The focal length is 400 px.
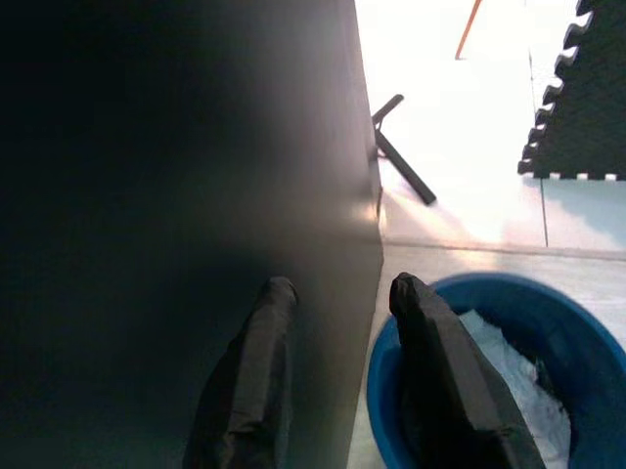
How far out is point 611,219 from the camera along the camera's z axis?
778 millimetres

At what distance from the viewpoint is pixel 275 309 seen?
8.5 centimetres

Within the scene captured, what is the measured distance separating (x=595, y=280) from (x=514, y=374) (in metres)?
0.310

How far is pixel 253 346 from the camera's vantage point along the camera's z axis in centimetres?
7.4

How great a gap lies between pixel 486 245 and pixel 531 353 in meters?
0.255

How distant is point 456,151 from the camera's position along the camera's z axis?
0.911 m

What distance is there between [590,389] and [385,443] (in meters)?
0.276

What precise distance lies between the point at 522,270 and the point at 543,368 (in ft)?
0.753

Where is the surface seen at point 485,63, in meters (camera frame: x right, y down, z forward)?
(0.429, -0.433, 1.007)

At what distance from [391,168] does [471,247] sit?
0.259 metres

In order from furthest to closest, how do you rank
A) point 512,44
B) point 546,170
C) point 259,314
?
point 512,44
point 546,170
point 259,314

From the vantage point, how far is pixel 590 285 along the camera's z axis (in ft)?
2.409

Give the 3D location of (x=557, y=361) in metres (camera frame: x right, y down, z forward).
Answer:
(0.339, 0.179, 0.560)

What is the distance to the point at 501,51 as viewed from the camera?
1012mm

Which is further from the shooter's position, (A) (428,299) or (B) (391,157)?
(B) (391,157)

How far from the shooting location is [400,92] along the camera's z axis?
1.023 m

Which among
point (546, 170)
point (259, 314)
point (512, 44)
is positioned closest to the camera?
point (259, 314)

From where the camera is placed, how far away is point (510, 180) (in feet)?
2.804

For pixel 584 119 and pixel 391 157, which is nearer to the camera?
pixel 584 119

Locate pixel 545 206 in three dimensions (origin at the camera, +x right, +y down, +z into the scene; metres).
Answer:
(0.470, -0.057, 0.815)

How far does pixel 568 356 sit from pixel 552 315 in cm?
7.0

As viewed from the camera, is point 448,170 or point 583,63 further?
point 448,170

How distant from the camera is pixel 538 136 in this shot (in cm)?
73.1
